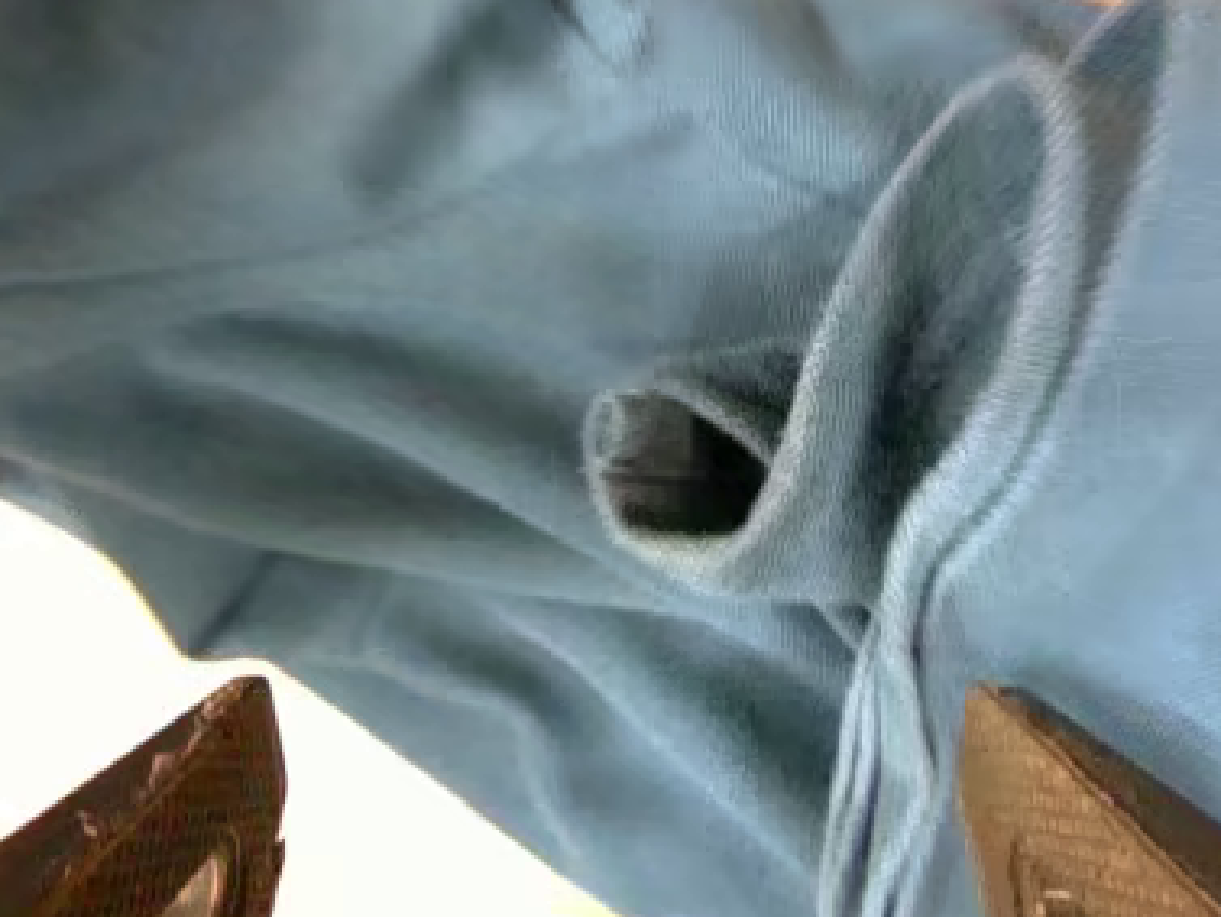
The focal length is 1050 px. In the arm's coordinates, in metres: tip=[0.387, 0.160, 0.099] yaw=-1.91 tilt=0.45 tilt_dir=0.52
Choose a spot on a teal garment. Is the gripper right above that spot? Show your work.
Teal garment: at (678, 348)
Spot straight below the gripper: (840, 464)
Gap right in the picture ~ -0.031 m
Gap up in the picture ~ 0.020 m
Picture right, in the arm's axes = (cos(yaw), sin(yaw)) = (cos(-1.91), sin(-1.91)) = (-0.333, -0.943)
Picture up, in the arm's axes = (-sin(yaw), cos(yaw)) = (0.943, -0.333)
Move = gap right * picture right + gap up * picture up = -0.031 * (-0.333, -0.943) + 0.020 * (0.943, -0.333) = (0.029, 0.023) m
Target = tip + move = (0.387, 0.160) + (0.029, 0.023) = (0.416, 0.183) m
Distance to move = sqrt(0.029**2 + 0.023**2) = 0.037 m
Lined up (within 0.02 m)? 0.037 >= 0.02, so no
